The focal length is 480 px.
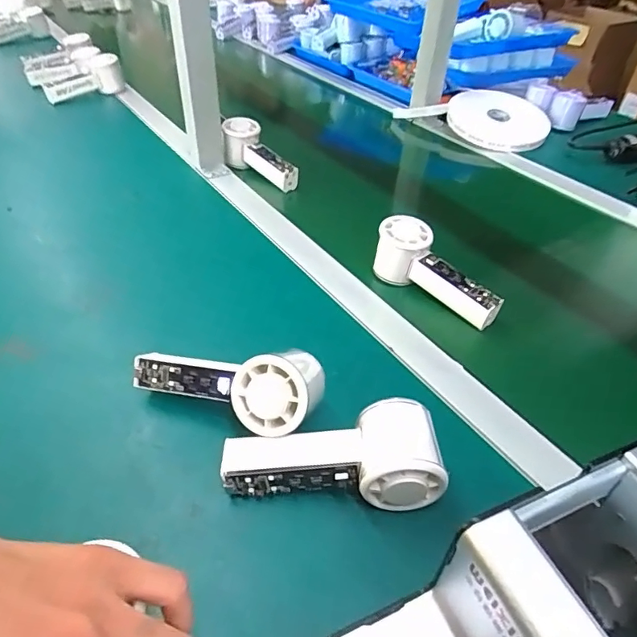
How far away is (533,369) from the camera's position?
0.462m

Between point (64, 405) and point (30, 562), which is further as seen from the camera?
point (64, 405)

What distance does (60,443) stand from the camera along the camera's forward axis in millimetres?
1030

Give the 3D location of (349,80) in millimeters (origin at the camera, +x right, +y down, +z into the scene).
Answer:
(71, -543, 1090)

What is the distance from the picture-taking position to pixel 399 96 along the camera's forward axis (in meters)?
1.002

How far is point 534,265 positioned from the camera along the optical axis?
0.570 m

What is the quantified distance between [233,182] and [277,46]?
77.9 cm

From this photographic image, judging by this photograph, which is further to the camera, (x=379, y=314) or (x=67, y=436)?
(x=67, y=436)

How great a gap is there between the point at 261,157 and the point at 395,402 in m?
0.483

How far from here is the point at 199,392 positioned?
1.219 ft

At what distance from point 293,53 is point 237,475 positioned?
4.035 feet

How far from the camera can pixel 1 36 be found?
130.7 centimetres

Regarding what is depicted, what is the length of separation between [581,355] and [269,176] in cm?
47.2

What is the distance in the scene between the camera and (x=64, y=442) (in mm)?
1032

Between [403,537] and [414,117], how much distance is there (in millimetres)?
813

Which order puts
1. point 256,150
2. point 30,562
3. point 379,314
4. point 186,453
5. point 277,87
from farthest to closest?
point 277,87 > point 186,453 > point 256,150 > point 379,314 > point 30,562

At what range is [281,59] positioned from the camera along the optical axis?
1269 millimetres

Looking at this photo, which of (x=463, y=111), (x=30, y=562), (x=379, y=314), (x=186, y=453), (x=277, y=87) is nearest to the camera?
(x=30, y=562)

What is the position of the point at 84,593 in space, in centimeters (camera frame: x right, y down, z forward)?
(-9.9, 11.7, 20.3)

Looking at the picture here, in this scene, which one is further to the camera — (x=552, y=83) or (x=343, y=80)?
(x=343, y=80)

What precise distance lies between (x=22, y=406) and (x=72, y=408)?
10.5 cm

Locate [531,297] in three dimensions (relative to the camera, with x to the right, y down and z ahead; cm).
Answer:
(23.6, -2.4, 52.9)

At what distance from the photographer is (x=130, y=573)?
223mm
